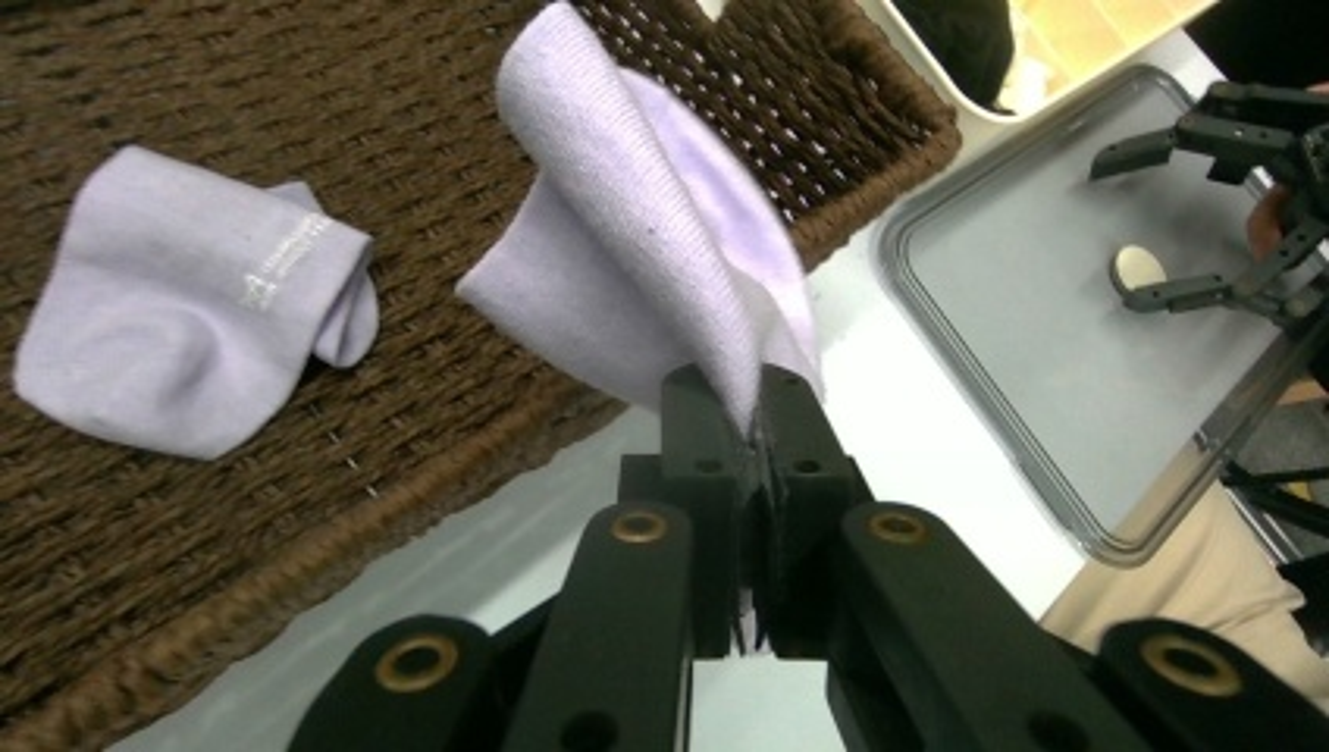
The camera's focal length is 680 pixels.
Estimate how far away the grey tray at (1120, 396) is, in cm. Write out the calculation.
Real size ~ 20.6 cm
Edge pixels: (1007, 144), (1228, 456)
Size in the image = sqrt((1228 - 1007)**2 + (456 - 144)**2) = 382 px
Distance = focal length * real size / size in the image = 680 * 20.6 / 382 = 36.7 cm
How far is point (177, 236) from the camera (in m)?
0.220
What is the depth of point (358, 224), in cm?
26.0
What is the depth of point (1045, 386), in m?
0.337
